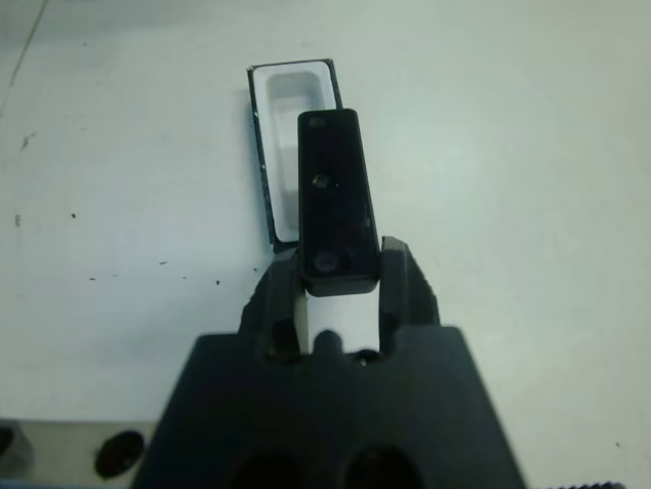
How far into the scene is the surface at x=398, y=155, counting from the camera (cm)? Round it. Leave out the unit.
19
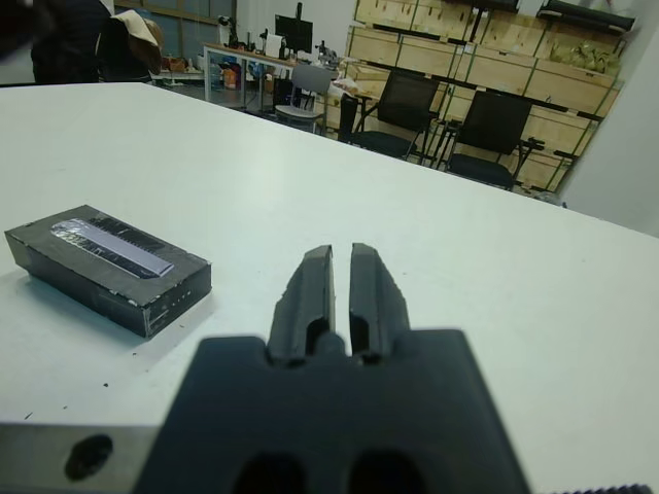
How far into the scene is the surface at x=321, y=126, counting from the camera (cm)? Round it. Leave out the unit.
269
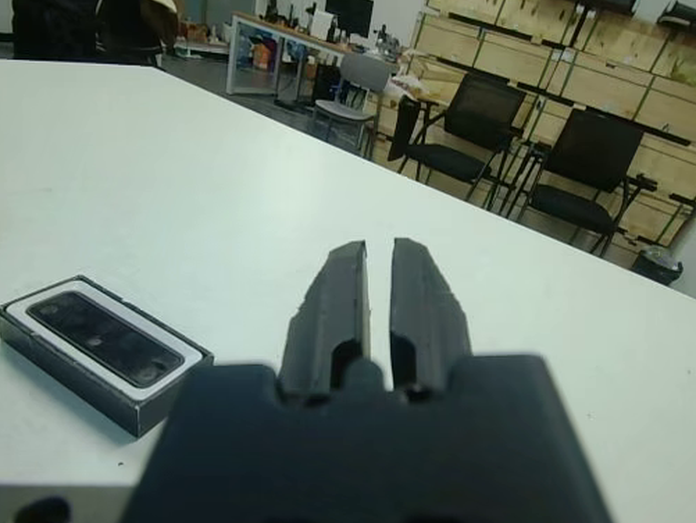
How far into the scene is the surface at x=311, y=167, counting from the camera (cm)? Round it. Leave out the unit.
61
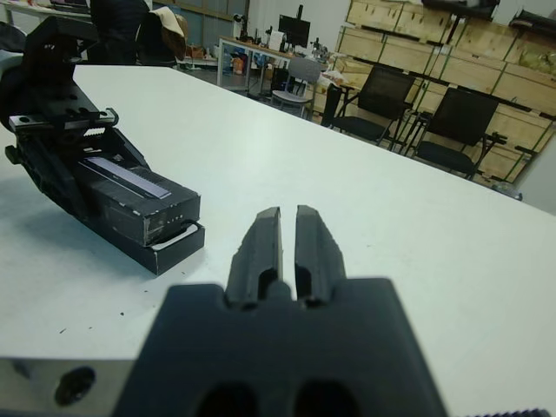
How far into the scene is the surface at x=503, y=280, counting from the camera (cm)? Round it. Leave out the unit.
29
